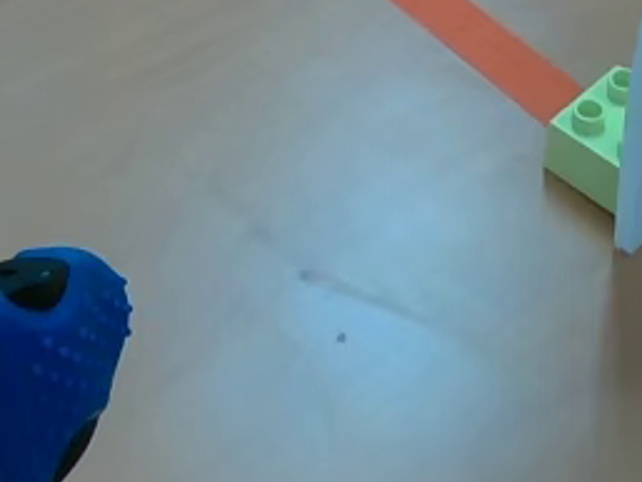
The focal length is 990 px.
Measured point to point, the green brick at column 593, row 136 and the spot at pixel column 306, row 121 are 3.3 in apart.
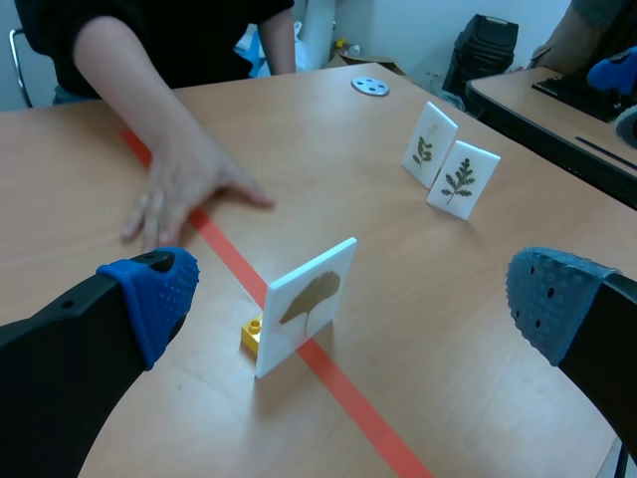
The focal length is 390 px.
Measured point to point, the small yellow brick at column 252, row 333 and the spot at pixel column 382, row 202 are 10.2 in apart.
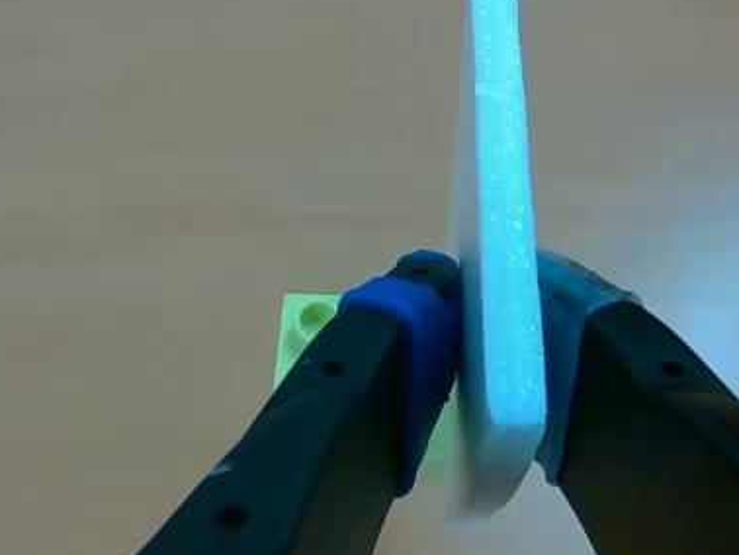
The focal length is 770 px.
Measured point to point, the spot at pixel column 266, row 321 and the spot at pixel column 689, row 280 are 5.2 in apart.
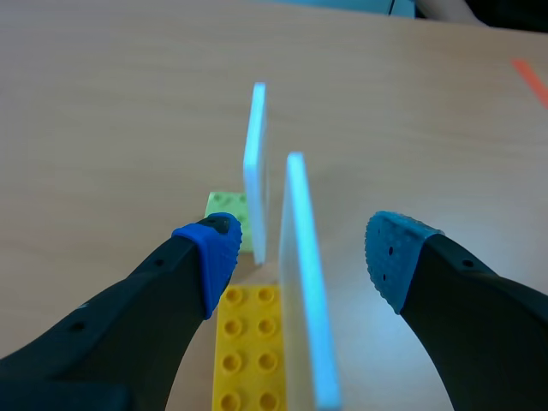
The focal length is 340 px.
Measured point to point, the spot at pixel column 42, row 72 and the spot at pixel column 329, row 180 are 12.5 in apart.
